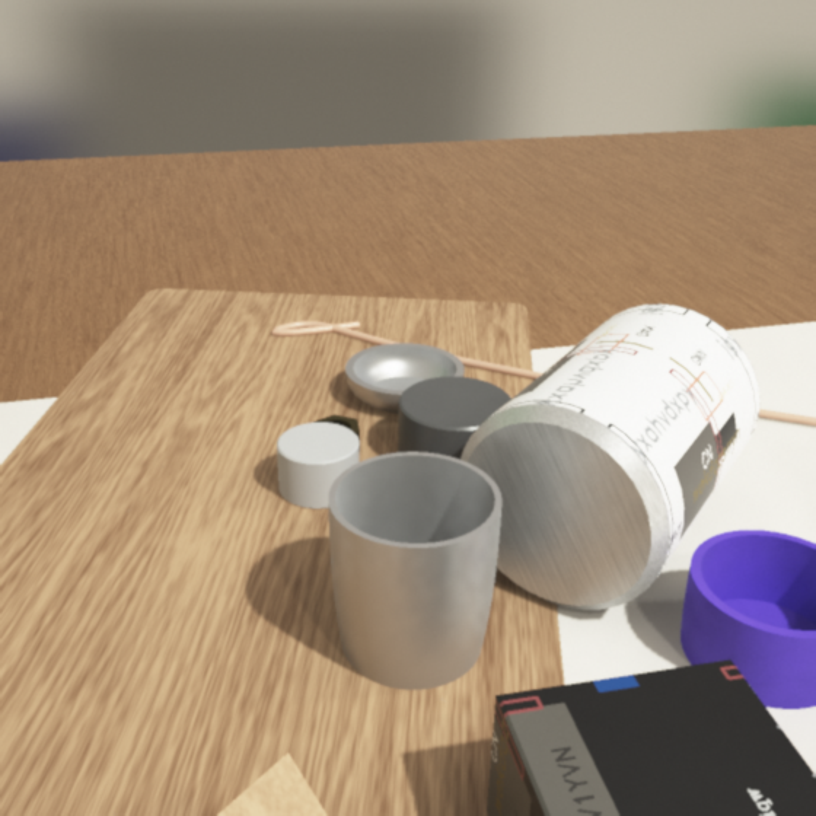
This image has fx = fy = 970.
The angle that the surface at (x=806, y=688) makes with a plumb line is 3 deg.
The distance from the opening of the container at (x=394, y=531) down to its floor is 5 centimeters.
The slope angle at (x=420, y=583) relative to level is 89 deg.
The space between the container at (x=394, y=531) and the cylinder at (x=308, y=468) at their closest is 6 centimeters.
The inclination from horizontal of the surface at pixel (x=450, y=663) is 83 deg.
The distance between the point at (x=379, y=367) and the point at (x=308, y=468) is 12 centimeters.
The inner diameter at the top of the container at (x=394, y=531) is 5 centimeters.
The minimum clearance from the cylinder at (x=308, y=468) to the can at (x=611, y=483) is 6 centimeters.
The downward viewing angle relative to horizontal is 28 deg.
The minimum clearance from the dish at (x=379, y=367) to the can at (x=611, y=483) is 6 centimeters.
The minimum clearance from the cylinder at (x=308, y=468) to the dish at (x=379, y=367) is 4 centimeters.
